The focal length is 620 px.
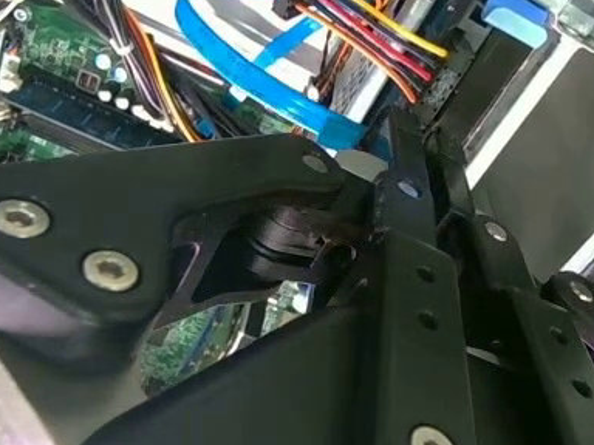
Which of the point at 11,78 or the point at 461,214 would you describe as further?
the point at 11,78

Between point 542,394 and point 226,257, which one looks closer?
point 542,394

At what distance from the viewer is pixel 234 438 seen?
6.5 cm

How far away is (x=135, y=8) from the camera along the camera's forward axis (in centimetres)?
32.2

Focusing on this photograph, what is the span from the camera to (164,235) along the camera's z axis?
0.08 meters

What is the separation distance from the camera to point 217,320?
39.7 cm

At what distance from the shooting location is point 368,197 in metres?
0.12

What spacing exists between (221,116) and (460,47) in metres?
0.14

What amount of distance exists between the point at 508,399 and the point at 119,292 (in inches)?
2.10

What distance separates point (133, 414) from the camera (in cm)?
6.5

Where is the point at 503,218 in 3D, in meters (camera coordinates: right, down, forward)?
(0.096, -0.002, 0.276)

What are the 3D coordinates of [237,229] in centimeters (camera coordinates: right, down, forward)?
(-1.0, 0.1, 11.0)

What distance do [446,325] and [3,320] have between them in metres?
0.05

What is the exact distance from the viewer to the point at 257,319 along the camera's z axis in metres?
0.34

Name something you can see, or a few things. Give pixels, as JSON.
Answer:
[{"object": "blue data cable", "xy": [248, 76]}]

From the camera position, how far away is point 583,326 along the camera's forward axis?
0.352ft

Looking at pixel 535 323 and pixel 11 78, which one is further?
pixel 11 78

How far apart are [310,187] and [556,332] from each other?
4.7 centimetres
